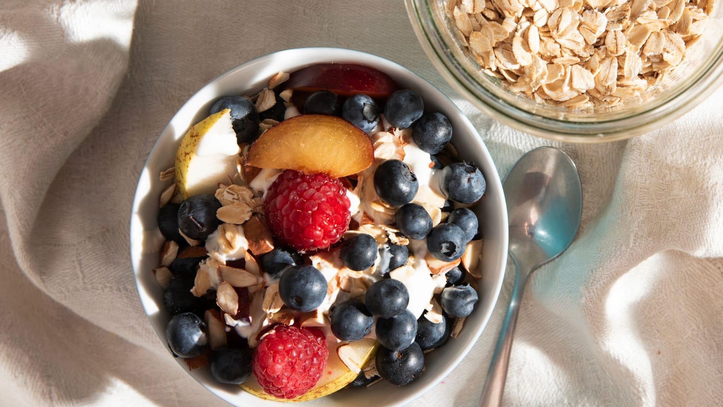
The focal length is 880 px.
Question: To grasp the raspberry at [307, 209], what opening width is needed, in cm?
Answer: About 2.3 cm.

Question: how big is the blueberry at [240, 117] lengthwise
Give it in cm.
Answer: About 1.6 cm.

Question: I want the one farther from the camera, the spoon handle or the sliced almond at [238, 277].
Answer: The spoon handle.

